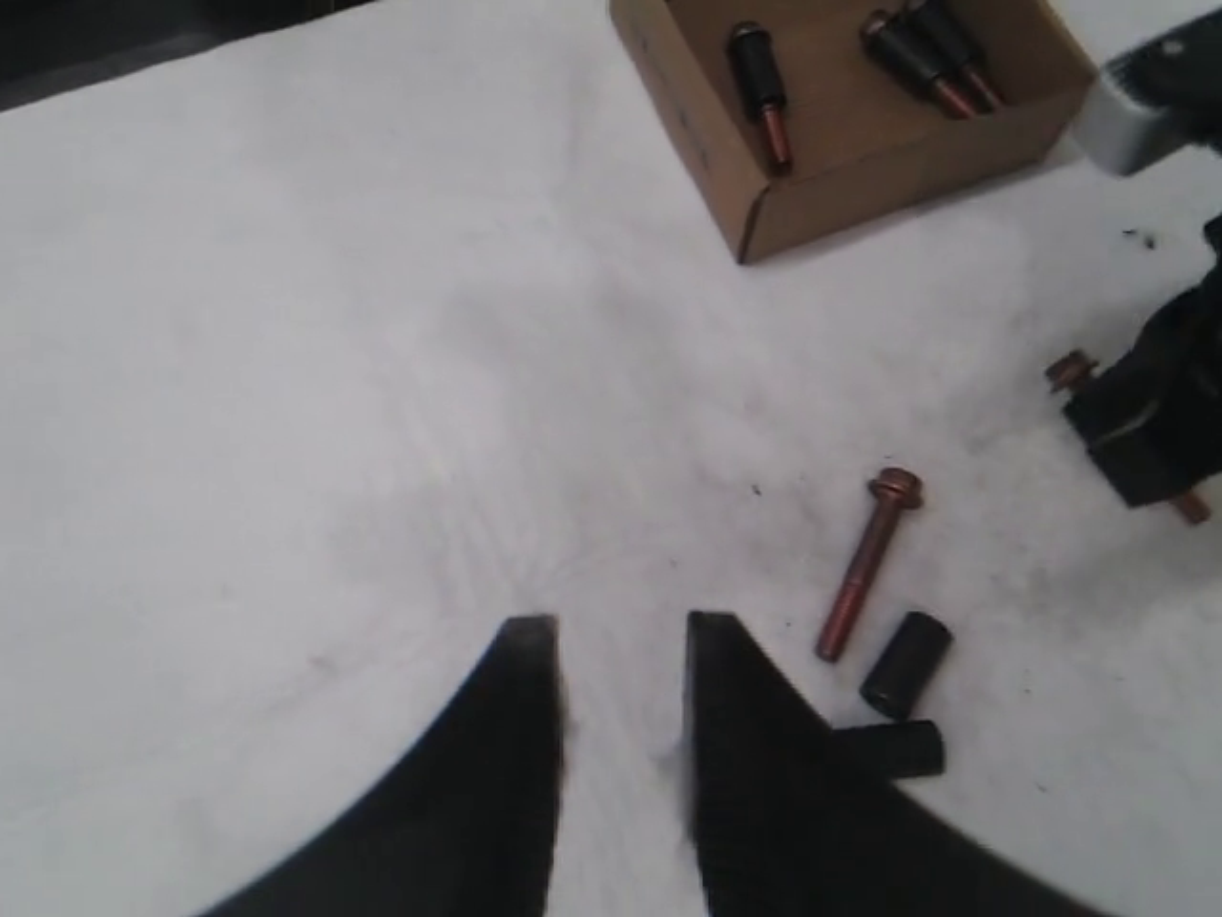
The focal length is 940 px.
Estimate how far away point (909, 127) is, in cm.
40.8
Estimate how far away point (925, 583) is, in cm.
33.4
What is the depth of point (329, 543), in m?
0.335
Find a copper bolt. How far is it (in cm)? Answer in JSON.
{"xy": [898, 488], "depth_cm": 33.9}
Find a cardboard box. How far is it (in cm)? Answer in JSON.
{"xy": [888, 172], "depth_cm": 36.1}
